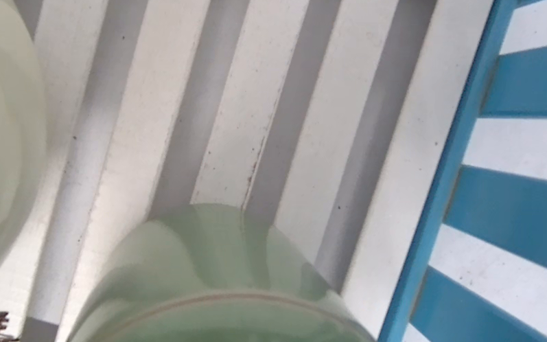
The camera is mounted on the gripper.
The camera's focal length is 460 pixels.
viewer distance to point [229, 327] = 7.0 centimetres
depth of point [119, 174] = 15.4 centimetres
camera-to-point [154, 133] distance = 15.4 centimetres
